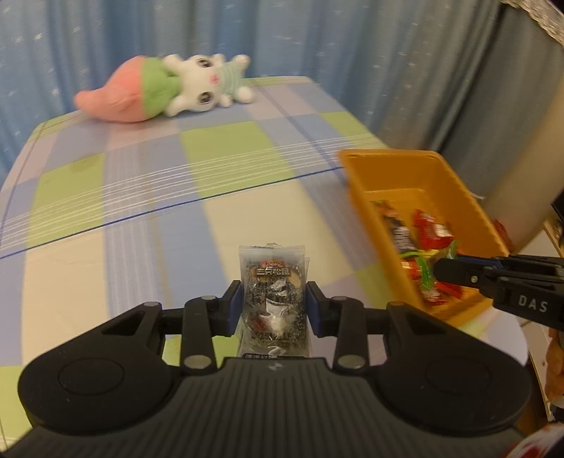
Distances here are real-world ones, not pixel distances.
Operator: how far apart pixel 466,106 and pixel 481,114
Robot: Approx. 11.2cm.
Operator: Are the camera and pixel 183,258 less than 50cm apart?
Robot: Yes.
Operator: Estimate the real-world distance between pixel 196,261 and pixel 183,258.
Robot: Approx. 1.6cm.
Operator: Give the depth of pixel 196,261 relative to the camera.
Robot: Approx. 29.7cm.
